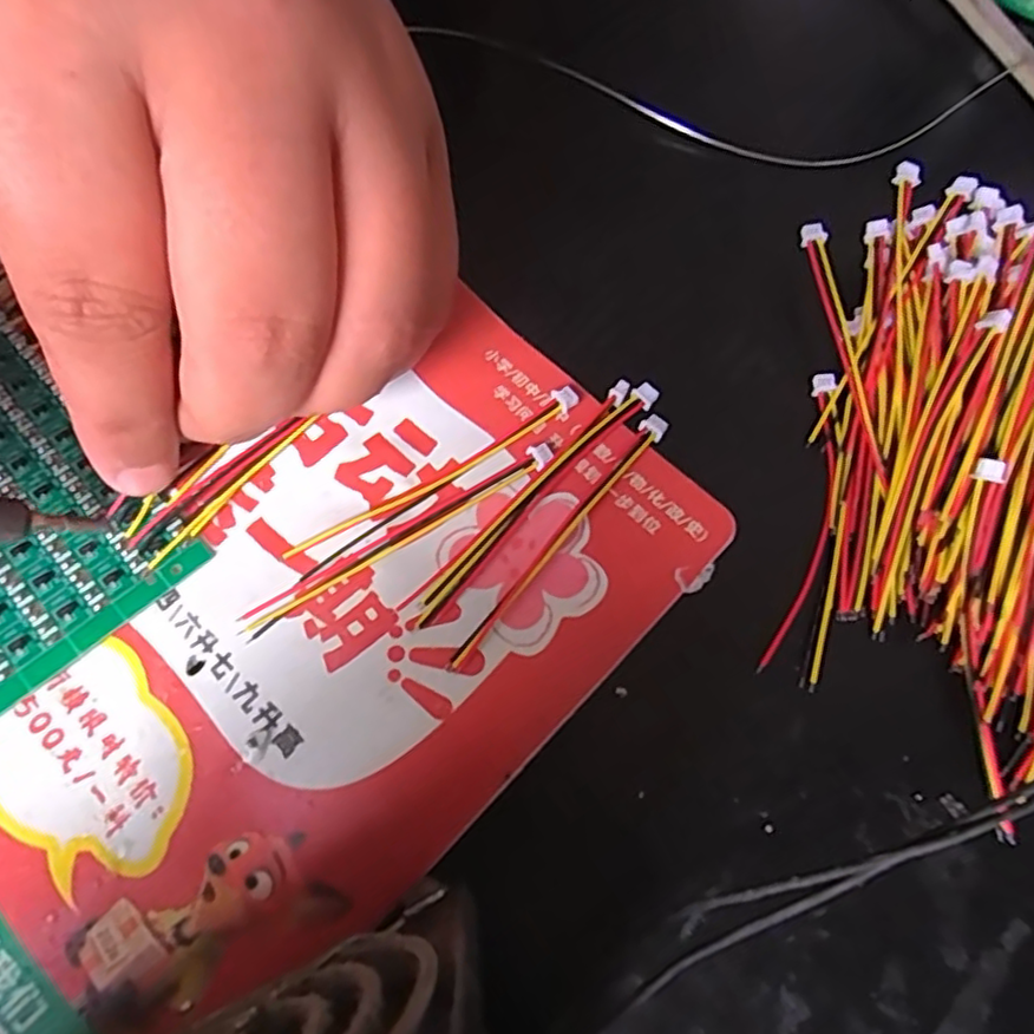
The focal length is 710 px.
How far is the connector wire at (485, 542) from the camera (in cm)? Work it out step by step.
Edges: (649, 384), (421, 613)
Real size ~ 7.0 cm
Size in pixels = sqrt((649 - 421)**2 + (613 - 384)**2) = 323 px
Distance from the camera = focal length * real size / size in pixels = 710 * 7.0 / 323 = 15.4 cm
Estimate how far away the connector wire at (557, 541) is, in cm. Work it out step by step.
Edges: (662, 419), (451, 661)
Real size ~ 6.8 cm
Size in pixels = sqrt((662 - 451)**2 + (661 - 419)**2) = 321 px
Distance from the camera = focal length * real size / size in pixels = 710 * 6.8 / 321 = 15.0 cm
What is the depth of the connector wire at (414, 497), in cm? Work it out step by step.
Edges: (299, 580), (579, 400)
Real size ~ 7.2 cm
Size in pixels = sqrt((579 - 299)**2 + (580 - 400)**2) = 333 px
Distance from the camera = focal length * real size / size in pixels = 710 * 7.2 / 333 = 15.4 cm
